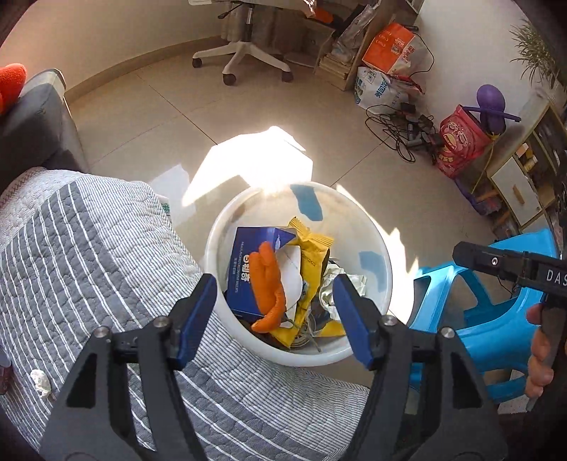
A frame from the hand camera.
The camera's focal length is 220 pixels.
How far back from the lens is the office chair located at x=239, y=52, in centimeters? Roughly 85 cm
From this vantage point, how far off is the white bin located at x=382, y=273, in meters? Roughly 0.23 m
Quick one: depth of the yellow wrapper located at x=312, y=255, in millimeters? Roughly 231 mm
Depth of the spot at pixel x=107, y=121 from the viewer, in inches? Roughly 29 in
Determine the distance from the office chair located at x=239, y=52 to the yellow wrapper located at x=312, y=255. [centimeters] Roughly 113 cm
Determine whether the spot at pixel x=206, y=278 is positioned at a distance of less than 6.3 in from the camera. Yes
